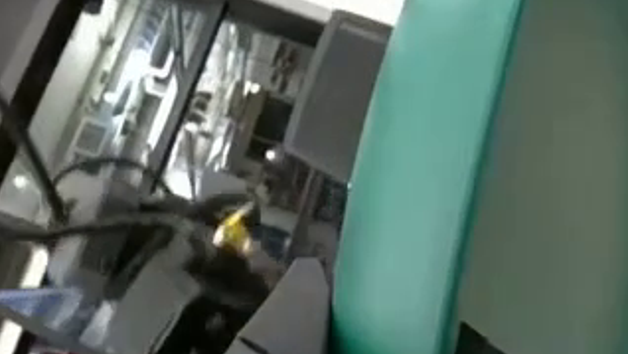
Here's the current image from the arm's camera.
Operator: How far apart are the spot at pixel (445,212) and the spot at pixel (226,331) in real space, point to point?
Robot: around 20.3 centimeters
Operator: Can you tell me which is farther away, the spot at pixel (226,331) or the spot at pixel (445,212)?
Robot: the spot at pixel (226,331)
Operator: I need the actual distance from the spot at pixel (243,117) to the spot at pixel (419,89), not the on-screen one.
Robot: around 279.9 centimeters
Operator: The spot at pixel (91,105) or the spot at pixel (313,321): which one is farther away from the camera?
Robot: the spot at pixel (91,105)
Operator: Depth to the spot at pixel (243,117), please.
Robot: around 284.7 centimeters
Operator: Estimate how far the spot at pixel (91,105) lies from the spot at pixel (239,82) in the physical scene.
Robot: around 67.0 centimeters
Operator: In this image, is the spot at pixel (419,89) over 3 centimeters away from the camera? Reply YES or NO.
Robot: YES
